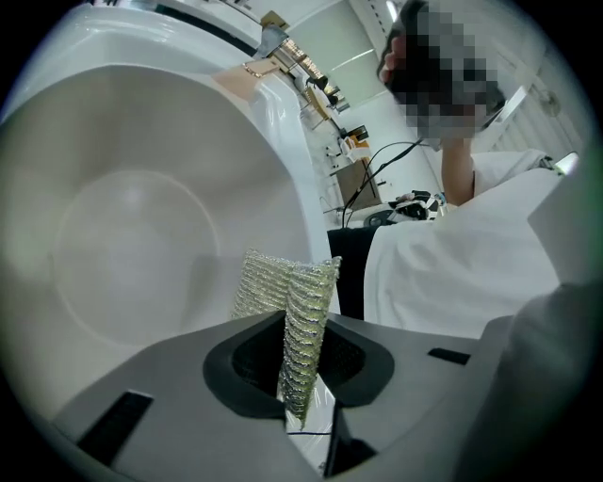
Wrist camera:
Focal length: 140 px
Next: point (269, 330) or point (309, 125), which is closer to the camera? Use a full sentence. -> The nearer to the camera, of point (269, 330) and point (309, 125), is point (269, 330).
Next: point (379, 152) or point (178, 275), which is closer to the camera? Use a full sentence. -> The nearer to the camera, of point (379, 152) and point (178, 275), is point (178, 275).
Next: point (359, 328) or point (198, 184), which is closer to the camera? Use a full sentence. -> The nearer to the camera, of point (359, 328) and point (198, 184), is point (359, 328).
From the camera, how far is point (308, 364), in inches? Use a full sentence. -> Measured from the camera, point (308, 364) is 2.9 in away.
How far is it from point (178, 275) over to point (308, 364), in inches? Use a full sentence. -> A straight line from point (178, 275) to point (308, 364) would be 5.7 in long.
